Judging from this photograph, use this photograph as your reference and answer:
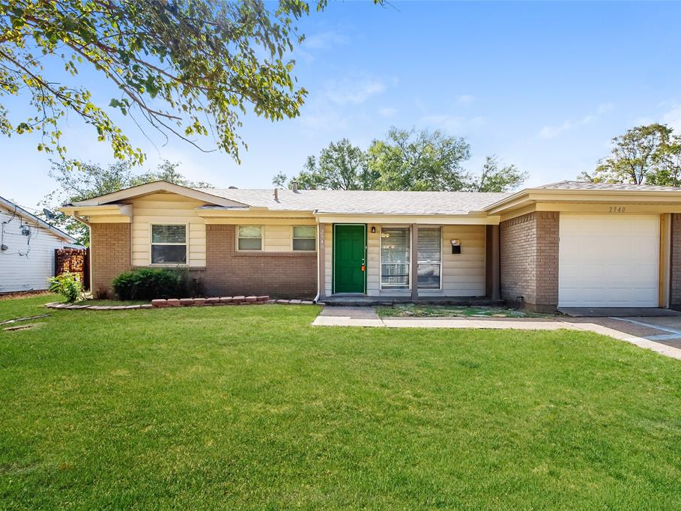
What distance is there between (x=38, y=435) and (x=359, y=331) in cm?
425

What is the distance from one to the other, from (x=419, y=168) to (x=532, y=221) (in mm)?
23093

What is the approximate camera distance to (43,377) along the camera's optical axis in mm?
3952

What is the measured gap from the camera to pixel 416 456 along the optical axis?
247cm

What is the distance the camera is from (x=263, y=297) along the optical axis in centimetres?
1014

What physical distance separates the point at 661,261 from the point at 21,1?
12469 mm

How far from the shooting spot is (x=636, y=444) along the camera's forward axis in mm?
2597

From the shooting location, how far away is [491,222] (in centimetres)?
1036

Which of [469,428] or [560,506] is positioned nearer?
[560,506]

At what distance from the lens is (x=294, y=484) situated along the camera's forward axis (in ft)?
7.19

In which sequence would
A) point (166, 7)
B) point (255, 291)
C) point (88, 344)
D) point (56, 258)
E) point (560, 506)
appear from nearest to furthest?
1. point (560, 506)
2. point (166, 7)
3. point (88, 344)
4. point (255, 291)
5. point (56, 258)

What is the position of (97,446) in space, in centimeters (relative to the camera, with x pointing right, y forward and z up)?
(-170, 261, -134)

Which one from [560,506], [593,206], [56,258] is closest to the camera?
[560,506]

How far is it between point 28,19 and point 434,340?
6.21 m

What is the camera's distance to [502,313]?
27.2 feet

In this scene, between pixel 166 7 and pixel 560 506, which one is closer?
pixel 560 506

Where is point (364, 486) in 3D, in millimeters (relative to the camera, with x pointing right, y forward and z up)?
(145, 2154, -1375)

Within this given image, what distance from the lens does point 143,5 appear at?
3.75 meters

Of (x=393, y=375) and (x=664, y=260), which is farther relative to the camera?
(x=664, y=260)

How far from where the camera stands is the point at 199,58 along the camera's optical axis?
4219 millimetres

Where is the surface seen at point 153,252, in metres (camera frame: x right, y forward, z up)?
(-5.63, 11.21, 0.08)

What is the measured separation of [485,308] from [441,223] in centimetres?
261

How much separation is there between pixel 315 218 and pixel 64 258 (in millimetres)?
14377
